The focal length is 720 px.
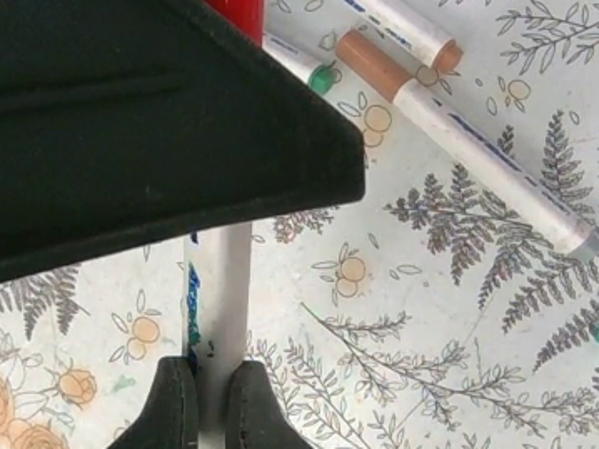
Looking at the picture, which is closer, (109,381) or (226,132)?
(226,132)

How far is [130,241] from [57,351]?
0.23 metres

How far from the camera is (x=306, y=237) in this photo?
29.8 centimetres

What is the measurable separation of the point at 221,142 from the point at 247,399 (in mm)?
41

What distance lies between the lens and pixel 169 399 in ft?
0.36

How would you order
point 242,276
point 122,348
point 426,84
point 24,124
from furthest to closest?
point 122,348
point 426,84
point 242,276
point 24,124

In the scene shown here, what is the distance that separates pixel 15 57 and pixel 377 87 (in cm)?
19.8

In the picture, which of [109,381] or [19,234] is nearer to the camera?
[19,234]

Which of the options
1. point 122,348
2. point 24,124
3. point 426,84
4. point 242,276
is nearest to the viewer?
point 24,124

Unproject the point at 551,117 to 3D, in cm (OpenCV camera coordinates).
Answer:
(9.2, -3.9, 28.0)

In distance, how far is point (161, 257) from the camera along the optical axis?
1.019ft

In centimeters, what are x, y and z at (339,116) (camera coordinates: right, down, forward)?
(0.6, -1.8, 12.4)

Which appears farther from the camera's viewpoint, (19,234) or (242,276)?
(242,276)

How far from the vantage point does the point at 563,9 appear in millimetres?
280

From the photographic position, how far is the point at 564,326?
27.9 cm

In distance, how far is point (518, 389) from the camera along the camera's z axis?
0.28 metres

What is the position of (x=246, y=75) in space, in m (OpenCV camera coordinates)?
(-0.009, -0.023, 0.116)

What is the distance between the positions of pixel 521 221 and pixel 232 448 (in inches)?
8.33

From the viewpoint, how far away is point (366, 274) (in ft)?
0.96

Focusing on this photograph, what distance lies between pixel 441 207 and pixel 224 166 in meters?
0.18

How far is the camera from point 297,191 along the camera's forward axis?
4.85 inches

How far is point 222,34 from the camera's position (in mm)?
112
